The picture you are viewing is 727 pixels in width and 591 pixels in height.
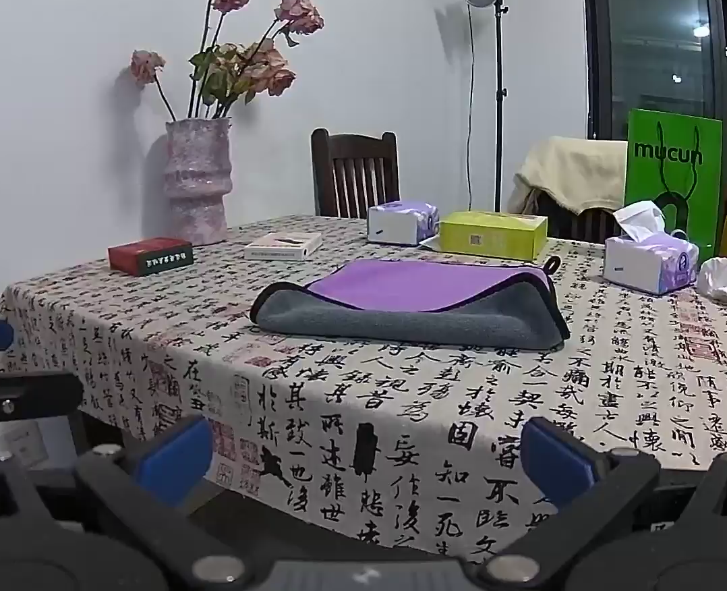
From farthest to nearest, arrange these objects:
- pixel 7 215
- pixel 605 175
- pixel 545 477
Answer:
pixel 605 175 > pixel 7 215 > pixel 545 477

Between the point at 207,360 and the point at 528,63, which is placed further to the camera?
the point at 528,63

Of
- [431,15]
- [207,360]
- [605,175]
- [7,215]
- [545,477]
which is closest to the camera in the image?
[545,477]

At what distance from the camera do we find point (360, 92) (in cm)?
151.3

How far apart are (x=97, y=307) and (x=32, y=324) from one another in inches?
6.97

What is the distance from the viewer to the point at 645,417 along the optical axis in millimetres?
299

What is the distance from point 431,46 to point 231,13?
111.8 cm

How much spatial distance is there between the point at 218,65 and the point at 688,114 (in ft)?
6.939

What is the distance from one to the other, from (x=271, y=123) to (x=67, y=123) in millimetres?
563

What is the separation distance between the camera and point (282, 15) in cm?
82.6

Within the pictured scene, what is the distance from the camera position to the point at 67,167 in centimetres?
75.0

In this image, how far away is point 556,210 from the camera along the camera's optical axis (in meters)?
1.628

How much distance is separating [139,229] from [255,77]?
372 mm

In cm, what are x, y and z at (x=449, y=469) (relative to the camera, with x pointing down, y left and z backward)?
(11.3, -5.6, -31.0)

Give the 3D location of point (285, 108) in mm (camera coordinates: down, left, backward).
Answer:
(-487, 204, -1237)

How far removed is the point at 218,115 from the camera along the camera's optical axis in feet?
2.834

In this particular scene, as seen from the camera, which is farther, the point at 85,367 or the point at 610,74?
the point at 610,74

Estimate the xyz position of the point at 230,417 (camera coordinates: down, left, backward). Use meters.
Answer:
(0.104, 0.114, -0.410)

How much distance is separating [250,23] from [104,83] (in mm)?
439

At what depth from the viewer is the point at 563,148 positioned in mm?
1582

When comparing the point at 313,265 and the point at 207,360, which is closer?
the point at 207,360

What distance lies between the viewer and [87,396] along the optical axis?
0.557m

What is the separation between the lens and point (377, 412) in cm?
33.3
